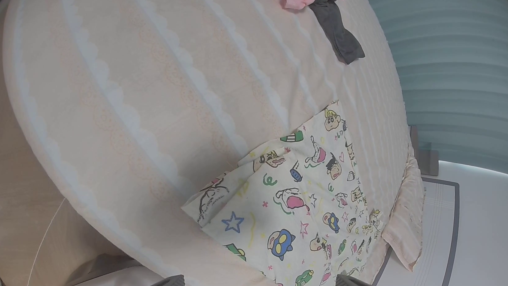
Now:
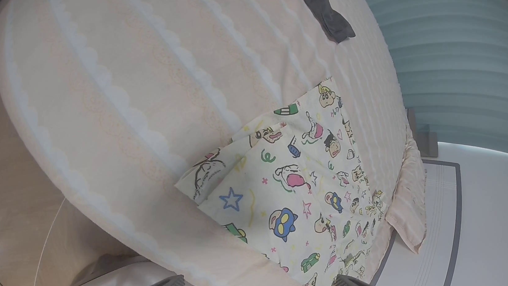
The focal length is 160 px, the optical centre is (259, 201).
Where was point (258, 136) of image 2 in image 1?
[262, 161]
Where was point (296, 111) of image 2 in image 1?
[301, 138]
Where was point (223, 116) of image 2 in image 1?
[231, 141]
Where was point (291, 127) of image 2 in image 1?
[295, 153]
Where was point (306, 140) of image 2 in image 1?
[309, 164]
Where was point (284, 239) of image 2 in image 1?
[281, 258]
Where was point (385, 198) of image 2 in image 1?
[382, 216]
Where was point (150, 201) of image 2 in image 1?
[158, 220]
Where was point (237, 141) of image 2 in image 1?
[242, 166]
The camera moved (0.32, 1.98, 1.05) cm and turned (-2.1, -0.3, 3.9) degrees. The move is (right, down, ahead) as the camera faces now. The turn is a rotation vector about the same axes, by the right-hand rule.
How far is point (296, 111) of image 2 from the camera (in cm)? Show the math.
Same point in image 1: (301, 138)
Lens distortion: too large to triangulate
Depth ≈ 17.9 cm
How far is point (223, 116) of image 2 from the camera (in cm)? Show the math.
Same point in image 1: (231, 141)
Lens distortion: too large to triangulate
Depth ≈ 15.6 cm
